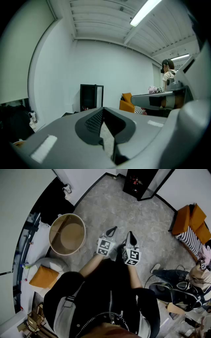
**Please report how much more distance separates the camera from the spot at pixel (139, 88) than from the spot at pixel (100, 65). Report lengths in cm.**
31

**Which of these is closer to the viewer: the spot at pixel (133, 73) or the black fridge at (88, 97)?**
black fridge at (88, 97)

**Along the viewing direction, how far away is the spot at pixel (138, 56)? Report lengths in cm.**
201

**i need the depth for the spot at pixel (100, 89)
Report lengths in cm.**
159

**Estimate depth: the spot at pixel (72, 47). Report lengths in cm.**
137

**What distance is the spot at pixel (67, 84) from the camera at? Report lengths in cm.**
138

